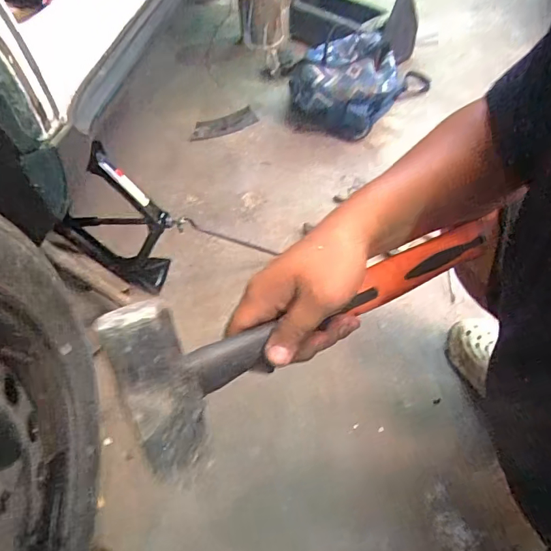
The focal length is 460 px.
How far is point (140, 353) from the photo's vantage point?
12.22 inches

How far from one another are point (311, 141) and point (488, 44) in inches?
35.63

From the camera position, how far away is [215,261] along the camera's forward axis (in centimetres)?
108.9

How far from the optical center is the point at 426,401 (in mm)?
868

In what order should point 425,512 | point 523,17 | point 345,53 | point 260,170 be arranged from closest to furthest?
point 425,512 < point 260,170 < point 345,53 < point 523,17

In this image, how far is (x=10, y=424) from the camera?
0.508 meters

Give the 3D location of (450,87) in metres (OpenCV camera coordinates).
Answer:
(0.630, -0.679, 1.670)

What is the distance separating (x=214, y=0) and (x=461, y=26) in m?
1.048

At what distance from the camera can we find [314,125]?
1.444 metres

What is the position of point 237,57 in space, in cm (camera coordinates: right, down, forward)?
(-13.6, -79.2, 167.9)

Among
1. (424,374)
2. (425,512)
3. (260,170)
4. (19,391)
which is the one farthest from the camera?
(260,170)

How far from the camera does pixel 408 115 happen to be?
1536 millimetres

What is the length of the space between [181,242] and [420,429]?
0.665 m

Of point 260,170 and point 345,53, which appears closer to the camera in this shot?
point 260,170

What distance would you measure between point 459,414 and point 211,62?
1.381m

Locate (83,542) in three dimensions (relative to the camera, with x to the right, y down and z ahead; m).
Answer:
(-0.281, 0.390, 0.676)

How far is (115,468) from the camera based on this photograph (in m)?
0.812

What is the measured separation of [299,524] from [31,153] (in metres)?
0.672

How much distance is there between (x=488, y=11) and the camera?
5.966ft

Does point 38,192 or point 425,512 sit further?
point 425,512

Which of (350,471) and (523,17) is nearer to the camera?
(350,471)

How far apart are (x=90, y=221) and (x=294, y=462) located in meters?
0.624

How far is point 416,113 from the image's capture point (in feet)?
5.079
